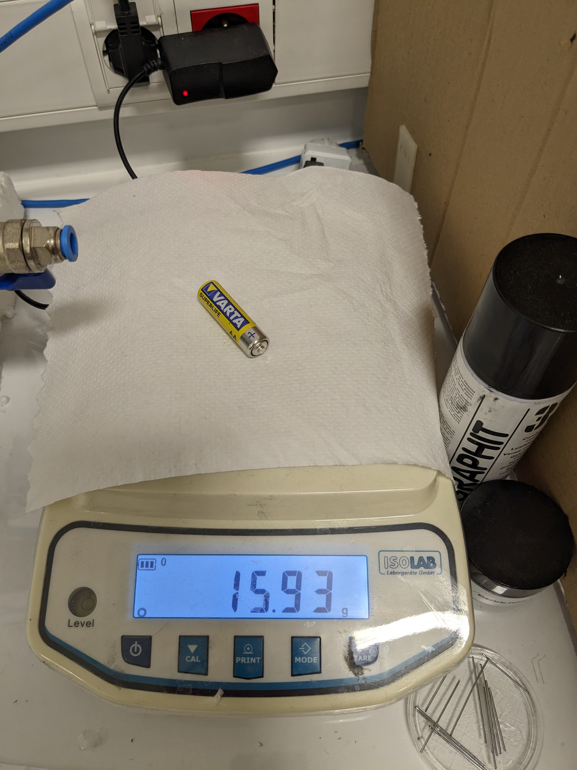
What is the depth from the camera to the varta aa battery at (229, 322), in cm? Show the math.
Edge pixels: (203, 284), (263, 353)
Real size across the line of sight ≈ 4.8 cm
Apparent size = sqrt((263 - 203)^2 + (353 - 284)^2) = 91 px
Focal length ≈ 600 px
Depth = focal length * real size / apparent size = 600 * 4.8 / 91 = 31.6 cm
